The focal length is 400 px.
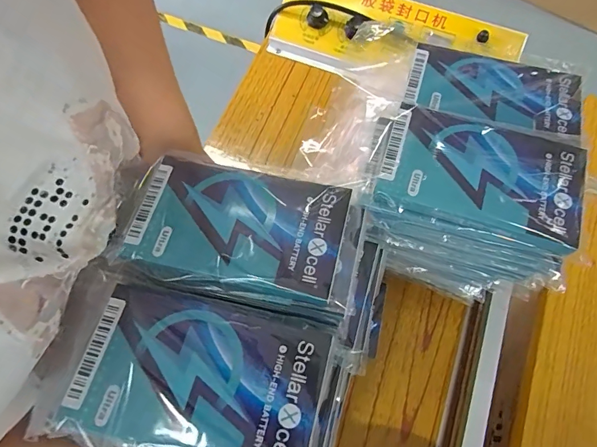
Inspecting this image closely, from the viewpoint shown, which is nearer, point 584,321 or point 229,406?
point 229,406

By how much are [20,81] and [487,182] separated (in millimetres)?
257

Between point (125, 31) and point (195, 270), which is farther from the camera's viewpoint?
point (125, 31)

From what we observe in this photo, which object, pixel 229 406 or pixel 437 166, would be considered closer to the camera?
pixel 229 406

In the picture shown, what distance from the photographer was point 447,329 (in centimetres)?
41.0

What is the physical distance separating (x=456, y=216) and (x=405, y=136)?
67mm

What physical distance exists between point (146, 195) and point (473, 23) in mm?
463

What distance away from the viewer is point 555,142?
26.7 centimetres

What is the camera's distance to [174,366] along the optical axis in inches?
8.74

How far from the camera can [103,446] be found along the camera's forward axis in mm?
208

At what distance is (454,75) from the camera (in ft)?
1.01

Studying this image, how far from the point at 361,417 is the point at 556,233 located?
0.25m

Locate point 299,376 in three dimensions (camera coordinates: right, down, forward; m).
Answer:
(0.001, 0.084, 0.216)

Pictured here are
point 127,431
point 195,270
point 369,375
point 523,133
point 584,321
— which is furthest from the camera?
point 584,321

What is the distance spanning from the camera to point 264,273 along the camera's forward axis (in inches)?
9.33

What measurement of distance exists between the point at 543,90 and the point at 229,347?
0.29 m

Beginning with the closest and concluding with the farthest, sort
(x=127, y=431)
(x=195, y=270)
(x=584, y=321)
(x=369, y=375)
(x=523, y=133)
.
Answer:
(x=127, y=431) < (x=195, y=270) < (x=523, y=133) < (x=369, y=375) < (x=584, y=321)

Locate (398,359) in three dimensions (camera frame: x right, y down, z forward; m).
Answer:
(0.104, 0.141, 0.404)

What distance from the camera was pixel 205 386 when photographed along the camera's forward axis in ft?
0.71

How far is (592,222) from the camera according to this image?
1.552ft

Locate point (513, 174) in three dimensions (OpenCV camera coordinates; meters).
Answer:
(0.144, -0.032, 0.257)

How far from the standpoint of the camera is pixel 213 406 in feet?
0.69

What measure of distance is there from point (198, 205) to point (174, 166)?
3.6 cm
